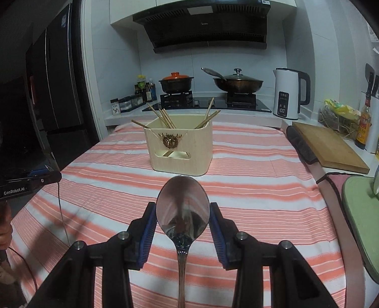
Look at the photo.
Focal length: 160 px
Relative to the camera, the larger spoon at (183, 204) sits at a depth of 115 mm.
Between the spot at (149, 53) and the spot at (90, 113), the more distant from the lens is the spot at (149, 53).
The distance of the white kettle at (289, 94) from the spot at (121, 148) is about 776 mm.
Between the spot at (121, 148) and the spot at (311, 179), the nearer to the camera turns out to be the spot at (311, 179).
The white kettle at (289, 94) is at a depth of 565 mm.
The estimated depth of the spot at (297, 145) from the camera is 435 mm.
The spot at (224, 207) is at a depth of 289 mm.
